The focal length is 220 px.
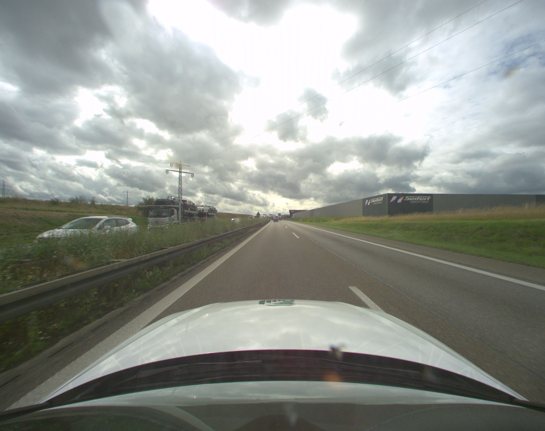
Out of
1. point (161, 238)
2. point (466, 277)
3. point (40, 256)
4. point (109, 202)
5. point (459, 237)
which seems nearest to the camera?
point (40, 256)

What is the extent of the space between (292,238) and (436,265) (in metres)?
10.5

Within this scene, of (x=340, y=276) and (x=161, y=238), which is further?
(x=161, y=238)

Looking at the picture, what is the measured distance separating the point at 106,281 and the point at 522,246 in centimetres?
1442

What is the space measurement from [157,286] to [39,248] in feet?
7.75

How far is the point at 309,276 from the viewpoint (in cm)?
560

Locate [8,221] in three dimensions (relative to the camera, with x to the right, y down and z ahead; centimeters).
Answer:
(-2017, 42, 1685)

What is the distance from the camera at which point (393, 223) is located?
21.5 meters

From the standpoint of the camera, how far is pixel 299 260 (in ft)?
25.4

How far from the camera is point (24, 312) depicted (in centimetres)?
254

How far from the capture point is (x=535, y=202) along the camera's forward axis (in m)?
14.3

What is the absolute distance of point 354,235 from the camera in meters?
18.0

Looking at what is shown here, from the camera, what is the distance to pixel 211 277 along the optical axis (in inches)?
223

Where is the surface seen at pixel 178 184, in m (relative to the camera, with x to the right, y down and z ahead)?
(-24.91, -8.09, 58.32)

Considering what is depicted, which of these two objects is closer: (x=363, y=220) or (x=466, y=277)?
(x=466, y=277)

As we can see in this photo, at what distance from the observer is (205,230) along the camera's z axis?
12400 mm

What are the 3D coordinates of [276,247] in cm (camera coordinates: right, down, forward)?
(22, 165, 1143)

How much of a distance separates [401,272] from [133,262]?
6437 millimetres

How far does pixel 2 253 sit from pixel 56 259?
2.70 ft

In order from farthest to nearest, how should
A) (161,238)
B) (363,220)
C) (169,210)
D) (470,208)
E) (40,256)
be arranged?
(363,220) → (169,210) → (470,208) → (161,238) → (40,256)

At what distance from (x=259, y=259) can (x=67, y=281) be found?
553 centimetres

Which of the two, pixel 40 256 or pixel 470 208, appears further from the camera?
pixel 470 208

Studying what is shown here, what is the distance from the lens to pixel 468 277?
5.31 metres
